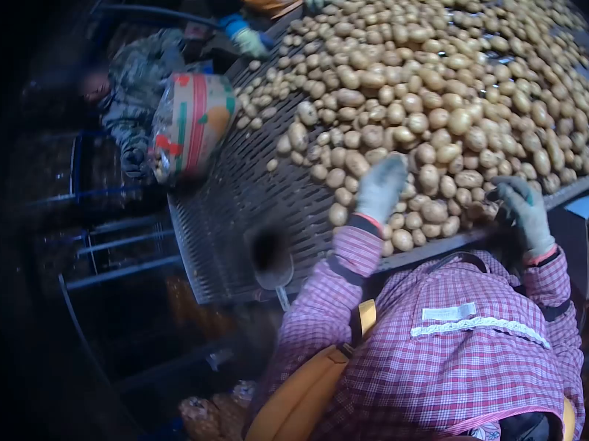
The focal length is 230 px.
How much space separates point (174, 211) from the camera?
131.6cm

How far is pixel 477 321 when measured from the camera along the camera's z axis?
0.510 feet

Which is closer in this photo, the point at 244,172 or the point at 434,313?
the point at 434,313

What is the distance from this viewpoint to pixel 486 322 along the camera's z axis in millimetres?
149

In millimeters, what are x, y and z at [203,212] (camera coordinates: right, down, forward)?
(-483, -42, 1123)

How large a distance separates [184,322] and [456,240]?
2.57m

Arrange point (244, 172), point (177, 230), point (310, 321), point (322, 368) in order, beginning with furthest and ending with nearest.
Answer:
point (177, 230), point (244, 172), point (310, 321), point (322, 368)

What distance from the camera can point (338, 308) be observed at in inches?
14.00

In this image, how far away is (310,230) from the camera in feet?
2.35

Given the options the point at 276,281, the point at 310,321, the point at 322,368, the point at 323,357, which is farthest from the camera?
the point at 276,281

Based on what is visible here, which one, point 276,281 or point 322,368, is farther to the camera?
point 276,281

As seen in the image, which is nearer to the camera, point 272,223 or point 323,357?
point 323,357

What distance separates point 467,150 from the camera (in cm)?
36.5

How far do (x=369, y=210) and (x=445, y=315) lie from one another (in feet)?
0.73

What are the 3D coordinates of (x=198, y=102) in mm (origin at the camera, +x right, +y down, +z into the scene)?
(-352, -417, 677)

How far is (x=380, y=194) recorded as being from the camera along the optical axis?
37.1 centimetres

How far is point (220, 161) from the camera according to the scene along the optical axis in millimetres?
969

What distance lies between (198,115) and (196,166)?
0.715 feet

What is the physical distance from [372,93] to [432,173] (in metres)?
0.26

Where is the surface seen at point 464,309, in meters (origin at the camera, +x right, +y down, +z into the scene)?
(0.190, 0.103, 0.188)

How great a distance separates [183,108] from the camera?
26.06 inches

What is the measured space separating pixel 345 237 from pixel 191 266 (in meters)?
1.19

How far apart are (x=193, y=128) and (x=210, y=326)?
202.5cm
